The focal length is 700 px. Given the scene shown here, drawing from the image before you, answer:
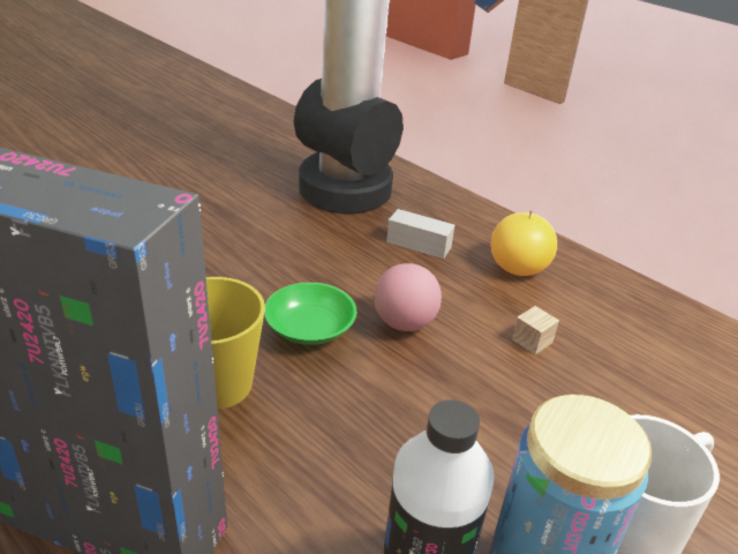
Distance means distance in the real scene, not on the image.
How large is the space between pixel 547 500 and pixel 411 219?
1.515 feet

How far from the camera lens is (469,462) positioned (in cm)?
41.3

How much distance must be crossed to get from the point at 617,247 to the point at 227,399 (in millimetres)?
1841

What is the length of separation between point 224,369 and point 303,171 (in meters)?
0.388

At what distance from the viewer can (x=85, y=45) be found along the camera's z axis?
4.343 feet

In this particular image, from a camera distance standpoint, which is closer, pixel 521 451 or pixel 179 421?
pixel 179 421

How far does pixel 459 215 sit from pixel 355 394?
0.351 meters

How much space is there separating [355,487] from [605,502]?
21.3cm

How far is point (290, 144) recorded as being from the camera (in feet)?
3.394

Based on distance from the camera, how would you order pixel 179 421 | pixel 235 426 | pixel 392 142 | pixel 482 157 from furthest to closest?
pixel 482 157 → pixel 392 142 → pixel 235 426 → pixel 179 421

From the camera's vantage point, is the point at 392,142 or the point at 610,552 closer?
the point at 610,552

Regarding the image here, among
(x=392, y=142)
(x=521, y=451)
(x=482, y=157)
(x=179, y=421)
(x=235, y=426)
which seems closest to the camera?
(x=179, y=421)

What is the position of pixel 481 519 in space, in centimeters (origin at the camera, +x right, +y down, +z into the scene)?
(6.9, 15.0, 43.5)

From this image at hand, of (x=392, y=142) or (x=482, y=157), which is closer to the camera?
(x=392, y=142)

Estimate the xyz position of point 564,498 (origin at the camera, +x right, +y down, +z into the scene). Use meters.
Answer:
(0.110, 0.124, 0.396)

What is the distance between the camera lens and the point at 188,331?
14.85 inches

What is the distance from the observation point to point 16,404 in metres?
0.409

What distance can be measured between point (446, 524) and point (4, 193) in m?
0.301

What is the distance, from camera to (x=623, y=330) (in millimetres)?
729

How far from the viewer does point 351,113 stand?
0.819 m

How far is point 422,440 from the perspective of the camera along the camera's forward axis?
42.3cm

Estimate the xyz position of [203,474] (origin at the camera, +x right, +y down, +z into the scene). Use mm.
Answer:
(-105, 125, 445)

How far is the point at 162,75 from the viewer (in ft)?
4.019
